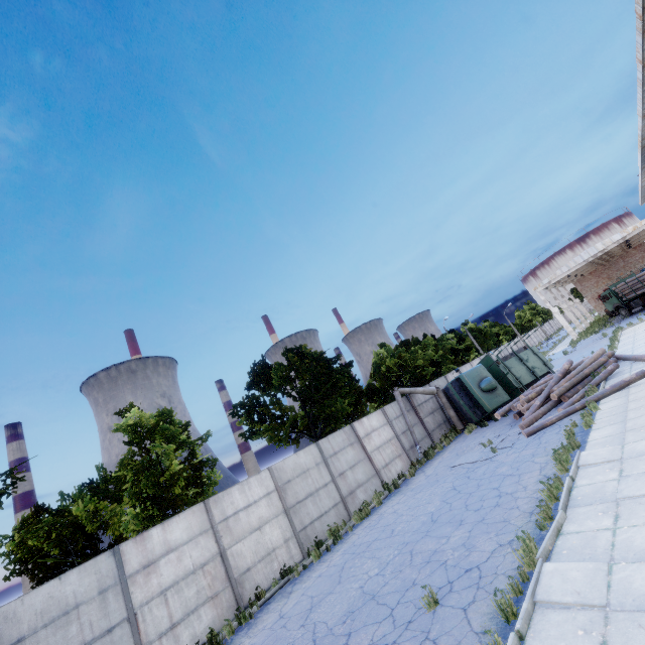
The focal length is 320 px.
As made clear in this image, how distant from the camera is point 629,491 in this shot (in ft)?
21.7

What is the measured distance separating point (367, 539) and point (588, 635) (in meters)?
8.35

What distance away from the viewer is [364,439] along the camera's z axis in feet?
59.3

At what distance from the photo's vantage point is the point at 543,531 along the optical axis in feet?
22.3

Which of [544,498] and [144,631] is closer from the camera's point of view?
[544,498]

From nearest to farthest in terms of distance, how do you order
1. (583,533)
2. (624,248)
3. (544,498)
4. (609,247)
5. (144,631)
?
(583,533)
(544,498)
(144,631)
(609,247)
(624,248)

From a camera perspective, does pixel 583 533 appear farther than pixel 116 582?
No

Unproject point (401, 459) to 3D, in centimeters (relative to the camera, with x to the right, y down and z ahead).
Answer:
(462, 797, 1883)

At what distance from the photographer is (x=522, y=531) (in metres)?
6.49

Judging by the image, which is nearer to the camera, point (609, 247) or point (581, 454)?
point (581, 454)

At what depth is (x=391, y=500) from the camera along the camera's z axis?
14.7 m

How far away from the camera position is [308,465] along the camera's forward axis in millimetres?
15180

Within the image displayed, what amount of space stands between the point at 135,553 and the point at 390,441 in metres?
13.4

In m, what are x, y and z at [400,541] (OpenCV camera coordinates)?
(2.40, 6.74, 9.91)

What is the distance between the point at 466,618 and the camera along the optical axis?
5570 mm

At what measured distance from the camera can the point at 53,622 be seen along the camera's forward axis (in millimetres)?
8500

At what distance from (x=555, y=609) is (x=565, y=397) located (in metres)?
13.6

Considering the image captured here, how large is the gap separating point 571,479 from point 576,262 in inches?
1634

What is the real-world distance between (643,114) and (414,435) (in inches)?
680

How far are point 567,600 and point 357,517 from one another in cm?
1029

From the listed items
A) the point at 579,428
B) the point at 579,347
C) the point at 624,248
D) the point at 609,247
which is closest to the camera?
the point at 579,428

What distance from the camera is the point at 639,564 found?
15.9 feet

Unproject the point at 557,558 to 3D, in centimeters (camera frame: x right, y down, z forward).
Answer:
(425, 427, 583)
